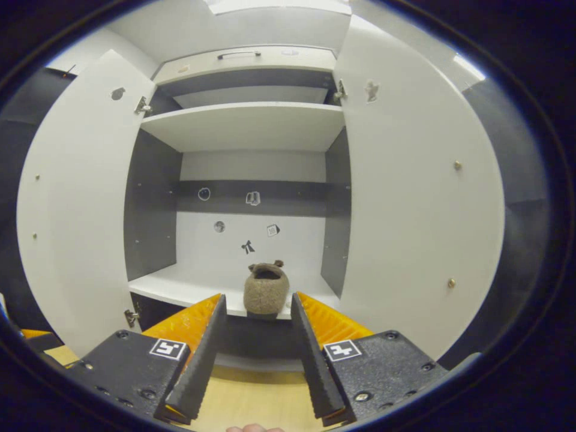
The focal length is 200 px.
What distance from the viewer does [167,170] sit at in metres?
0.49

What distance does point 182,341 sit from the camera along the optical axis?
67 mm

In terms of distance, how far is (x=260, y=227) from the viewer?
580 millimetres

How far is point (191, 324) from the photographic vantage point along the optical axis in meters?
0.09

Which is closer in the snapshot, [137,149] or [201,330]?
[201,330]

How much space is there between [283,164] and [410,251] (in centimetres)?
49.9

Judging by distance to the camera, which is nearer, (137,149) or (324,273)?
(137,149)

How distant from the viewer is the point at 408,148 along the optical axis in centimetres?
16.5

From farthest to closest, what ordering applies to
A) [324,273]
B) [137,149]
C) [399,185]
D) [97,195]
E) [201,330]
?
[324,273] > [137,149] > [97,195] > [399,185] > [201,330]

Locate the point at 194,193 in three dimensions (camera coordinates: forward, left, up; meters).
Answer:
(0.577, 0.305, 0.087)

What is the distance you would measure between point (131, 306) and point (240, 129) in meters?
0.58

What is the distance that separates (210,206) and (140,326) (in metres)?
0.47

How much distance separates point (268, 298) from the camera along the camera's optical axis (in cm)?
26.7

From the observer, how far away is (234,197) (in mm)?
582

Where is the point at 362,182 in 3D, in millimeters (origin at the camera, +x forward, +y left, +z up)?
(288, -121, 61)

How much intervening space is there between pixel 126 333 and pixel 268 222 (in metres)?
0.53

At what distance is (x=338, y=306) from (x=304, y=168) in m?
0.45

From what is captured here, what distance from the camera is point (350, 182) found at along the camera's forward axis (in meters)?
0.38

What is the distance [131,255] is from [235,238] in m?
0.32

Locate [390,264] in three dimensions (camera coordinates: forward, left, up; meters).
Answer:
(0.200, -0.126, -0.063)

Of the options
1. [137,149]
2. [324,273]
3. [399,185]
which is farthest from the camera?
[324,273]

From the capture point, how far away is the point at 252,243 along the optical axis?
1.895ft

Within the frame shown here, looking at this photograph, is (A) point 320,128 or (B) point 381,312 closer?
(B) point 381,312
